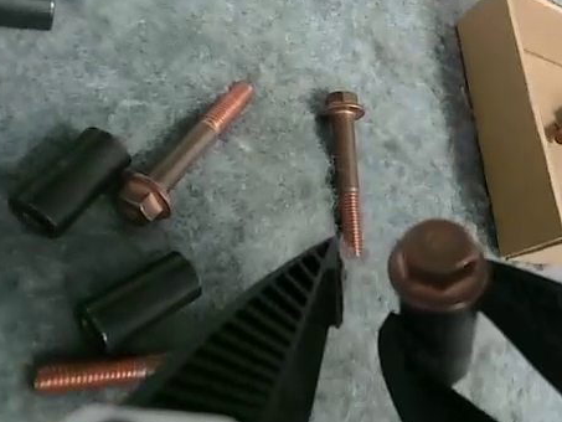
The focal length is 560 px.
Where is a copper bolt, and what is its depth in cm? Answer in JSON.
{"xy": [344, 109], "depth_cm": 24.3}
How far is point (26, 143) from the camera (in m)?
0.17
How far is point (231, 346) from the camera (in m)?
0.10
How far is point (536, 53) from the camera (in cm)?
37.3
